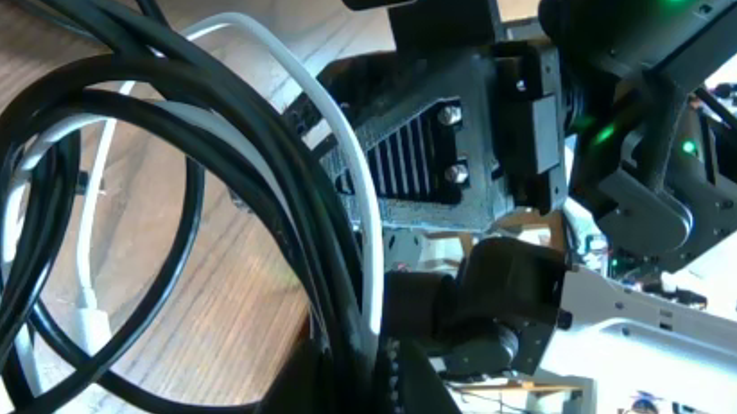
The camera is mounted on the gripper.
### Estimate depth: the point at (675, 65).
Roughly 24.2cm from the viewpoint.

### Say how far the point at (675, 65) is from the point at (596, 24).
I get 3.8cm.

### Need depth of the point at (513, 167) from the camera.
Estimated at 21.0cm.

